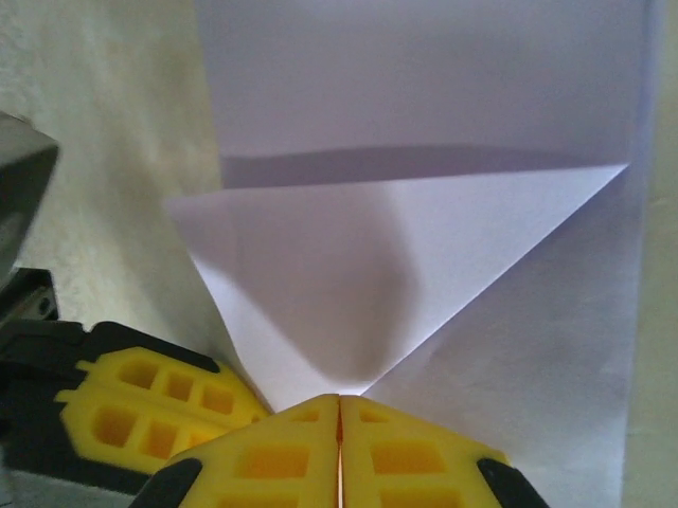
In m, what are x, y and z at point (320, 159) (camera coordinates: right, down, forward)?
(-0.004, -0.022, 0.093)

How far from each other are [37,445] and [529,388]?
103mm

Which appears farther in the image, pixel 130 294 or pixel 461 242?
pixel 130 294

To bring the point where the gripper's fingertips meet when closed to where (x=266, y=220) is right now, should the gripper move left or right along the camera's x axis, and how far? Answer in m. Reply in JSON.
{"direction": "left", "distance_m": 0.020}

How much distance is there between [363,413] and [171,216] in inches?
4.13

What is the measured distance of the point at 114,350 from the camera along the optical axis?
0.120 m

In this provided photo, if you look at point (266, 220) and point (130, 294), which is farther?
point (130, 294)

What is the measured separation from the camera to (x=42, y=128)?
24.0cm

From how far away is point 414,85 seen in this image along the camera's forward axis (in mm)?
74

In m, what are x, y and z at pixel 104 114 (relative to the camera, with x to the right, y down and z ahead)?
(-0.097, -0.060, 0.171)

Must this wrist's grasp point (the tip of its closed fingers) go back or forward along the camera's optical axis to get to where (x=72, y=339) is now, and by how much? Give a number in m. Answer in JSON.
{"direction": "forward", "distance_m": 0.023}

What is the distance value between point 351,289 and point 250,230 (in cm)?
3.8

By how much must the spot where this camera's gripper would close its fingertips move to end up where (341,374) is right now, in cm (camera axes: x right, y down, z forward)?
(0.0, -0.6, 1.1)

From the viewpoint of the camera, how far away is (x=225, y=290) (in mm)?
135

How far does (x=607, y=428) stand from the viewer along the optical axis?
6.4 centimetres

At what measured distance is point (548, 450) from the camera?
72 mm

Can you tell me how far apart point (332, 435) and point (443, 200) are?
45 mm

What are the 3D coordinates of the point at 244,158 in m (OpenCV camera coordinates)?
(-0.026, -0.027, 0.112)

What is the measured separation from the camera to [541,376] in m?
0.070

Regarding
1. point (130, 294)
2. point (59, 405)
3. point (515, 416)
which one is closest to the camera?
point (515, 416)

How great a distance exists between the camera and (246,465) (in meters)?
0.066

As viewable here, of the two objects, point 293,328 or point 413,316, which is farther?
point 293,328

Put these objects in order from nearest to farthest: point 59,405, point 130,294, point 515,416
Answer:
point 515,416 < point 59,405 < point 130,294

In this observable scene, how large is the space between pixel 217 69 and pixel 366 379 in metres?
0.090

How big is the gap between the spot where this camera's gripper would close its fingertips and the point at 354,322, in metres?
0.021

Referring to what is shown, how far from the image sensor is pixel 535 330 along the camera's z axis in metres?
0.069

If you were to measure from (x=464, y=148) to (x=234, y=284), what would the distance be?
84 mm
